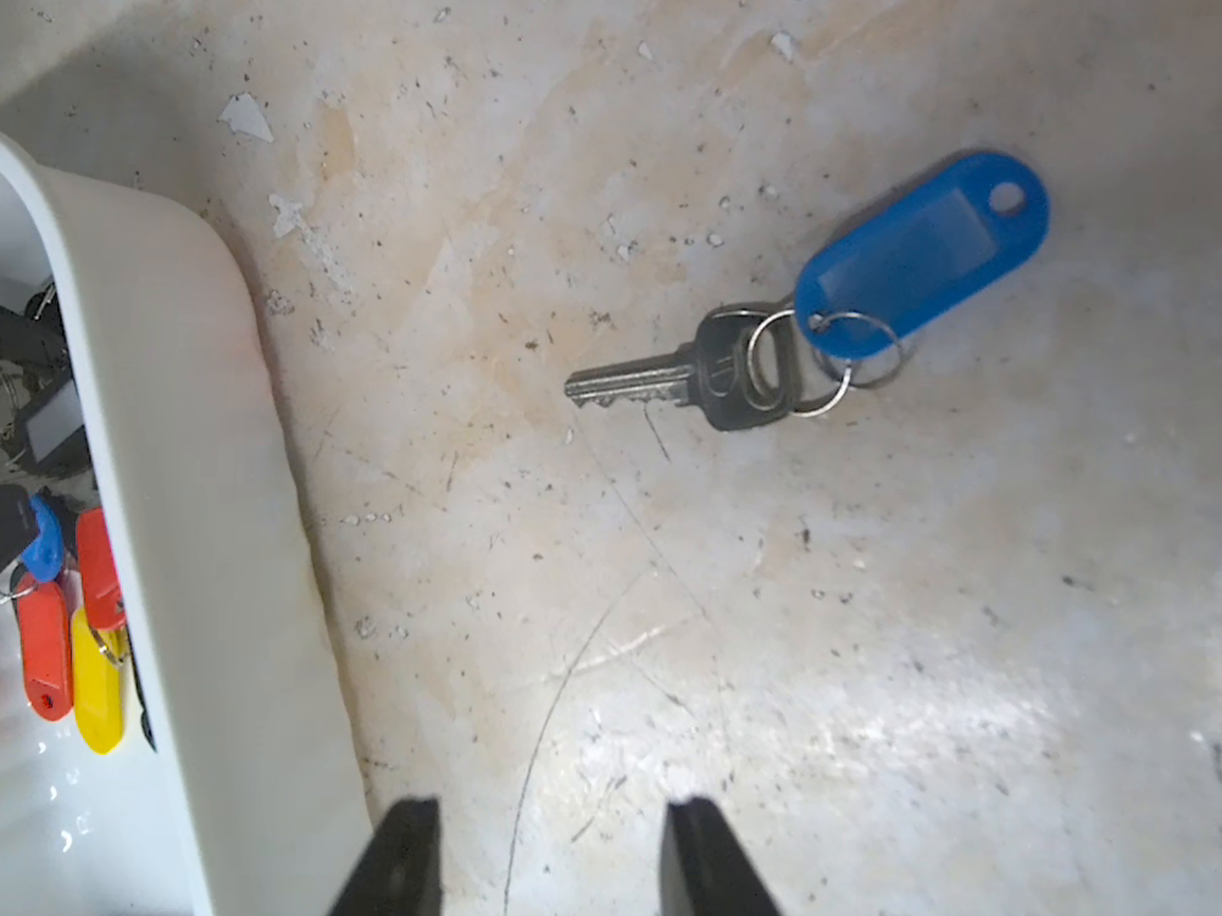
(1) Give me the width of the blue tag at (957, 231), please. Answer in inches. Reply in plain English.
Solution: Best guess: 0.8 inches.
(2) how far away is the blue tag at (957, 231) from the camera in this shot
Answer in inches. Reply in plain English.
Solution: Roughly 6.0 inches.
